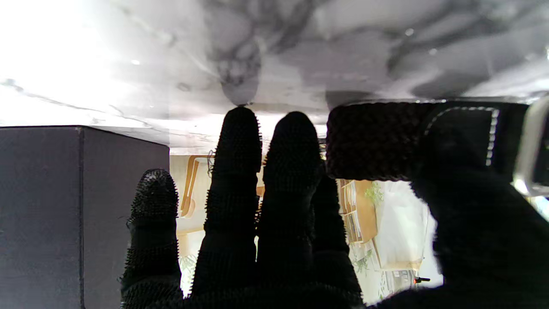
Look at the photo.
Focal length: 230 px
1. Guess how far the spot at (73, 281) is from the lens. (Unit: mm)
134
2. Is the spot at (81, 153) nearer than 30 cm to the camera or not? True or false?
true
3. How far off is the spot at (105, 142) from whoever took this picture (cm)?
15.7
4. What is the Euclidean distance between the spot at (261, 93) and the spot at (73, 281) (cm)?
15.4
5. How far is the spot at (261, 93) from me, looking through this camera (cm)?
8.4
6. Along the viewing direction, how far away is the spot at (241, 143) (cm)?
8.7
